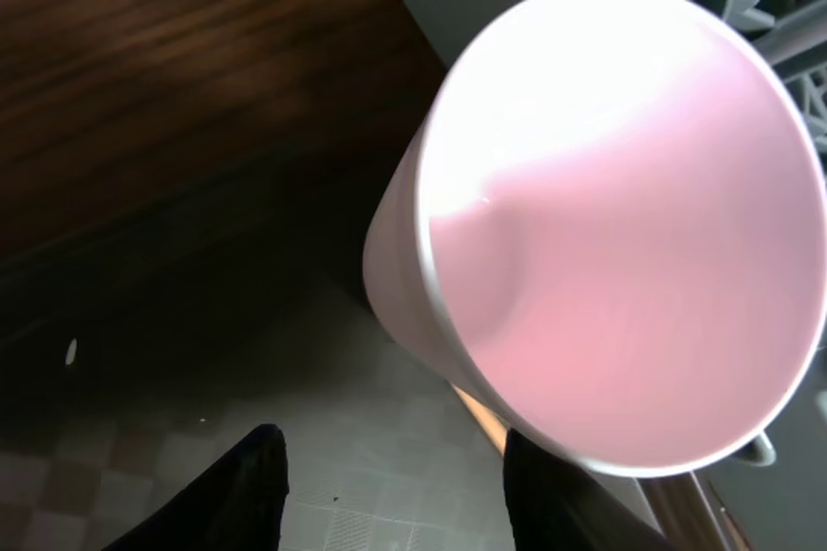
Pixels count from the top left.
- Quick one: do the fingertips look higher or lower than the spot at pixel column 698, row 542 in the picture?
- higher
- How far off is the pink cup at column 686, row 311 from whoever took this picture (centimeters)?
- 9.6 cm
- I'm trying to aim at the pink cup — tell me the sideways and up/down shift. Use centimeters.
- 5.7 cm right, 2.4 cm up
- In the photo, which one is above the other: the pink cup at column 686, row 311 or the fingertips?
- the pink cup at column 686, row 311
